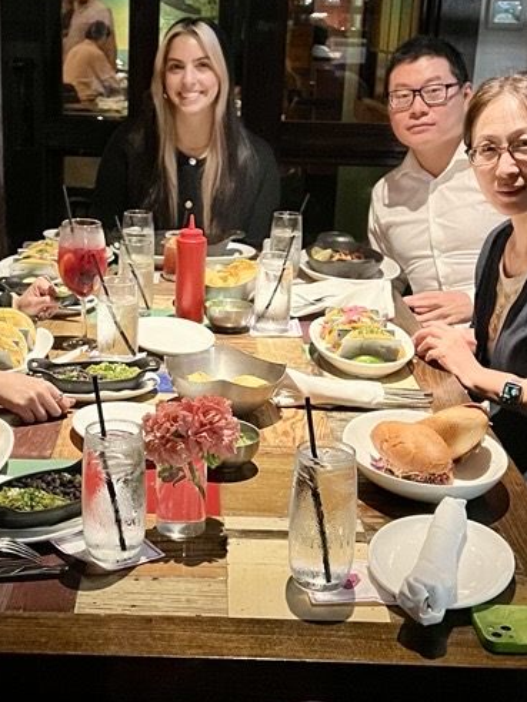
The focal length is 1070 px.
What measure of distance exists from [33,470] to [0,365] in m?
0.47

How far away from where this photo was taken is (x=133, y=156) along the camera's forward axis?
3441mm

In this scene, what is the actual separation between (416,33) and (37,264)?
6.15 ft

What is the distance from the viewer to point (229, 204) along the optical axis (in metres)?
3.38

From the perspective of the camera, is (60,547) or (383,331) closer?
(60,547)

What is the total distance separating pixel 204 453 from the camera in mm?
1313

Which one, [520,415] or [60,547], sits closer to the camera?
[60,547]

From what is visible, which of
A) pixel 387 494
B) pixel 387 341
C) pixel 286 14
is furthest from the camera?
pixel 286 14

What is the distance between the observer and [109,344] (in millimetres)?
2040

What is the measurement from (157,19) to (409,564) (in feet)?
9.22

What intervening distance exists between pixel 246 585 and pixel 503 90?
4.56ft

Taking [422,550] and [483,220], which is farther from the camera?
[483,220]

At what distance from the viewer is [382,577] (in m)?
1.24

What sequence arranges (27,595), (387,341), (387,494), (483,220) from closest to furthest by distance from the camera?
(27,595)
(387,494)
(387,341)
(483,220)

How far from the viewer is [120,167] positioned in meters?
3.47

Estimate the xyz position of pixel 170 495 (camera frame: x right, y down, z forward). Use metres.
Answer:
(-0.12, 0.18, 1.34)

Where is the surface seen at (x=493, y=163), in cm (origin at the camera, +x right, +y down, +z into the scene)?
(47, -38, 220)

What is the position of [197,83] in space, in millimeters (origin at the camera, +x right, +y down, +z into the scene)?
(-203, -821, 3261)

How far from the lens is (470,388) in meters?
2.07

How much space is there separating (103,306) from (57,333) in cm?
22

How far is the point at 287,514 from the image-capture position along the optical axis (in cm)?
142

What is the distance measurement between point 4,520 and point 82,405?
1.59 ft

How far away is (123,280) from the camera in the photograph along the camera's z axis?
1995 millimetres
